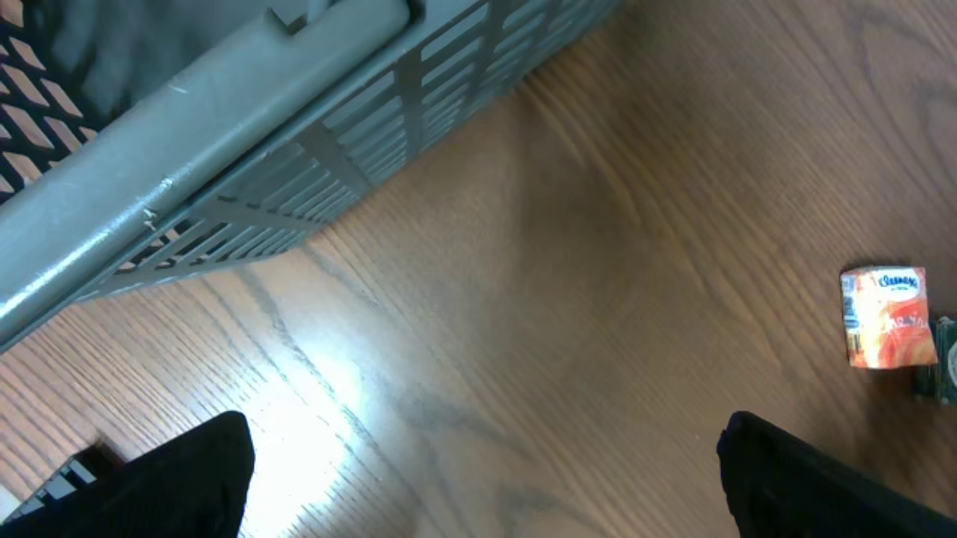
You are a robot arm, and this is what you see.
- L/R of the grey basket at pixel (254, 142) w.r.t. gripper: Left
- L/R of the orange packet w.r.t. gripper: Right
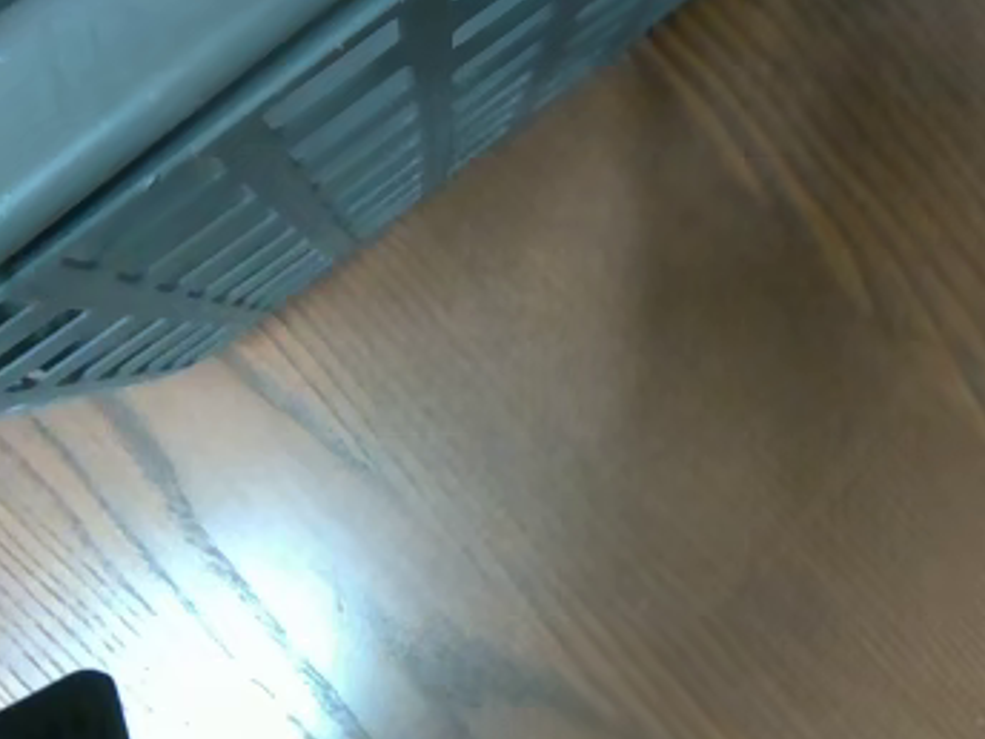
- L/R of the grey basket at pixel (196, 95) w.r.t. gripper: Left
